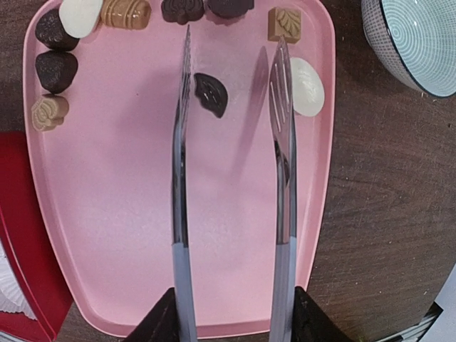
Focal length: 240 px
### Before the grasp: does the dark chocolate located at [211, 92] fit within a 3 cm grip aperture?
(a) No (b) Yes
b

### Quick one: depth of the dark chocolate located at [211, 92]?
(a) 9.8 cm (b) 15.0 cm
b

### how far away is the white bowl located at [410, 35] from the camera in this shot
(a) 14.6 cm (b) 7.2 cm
a

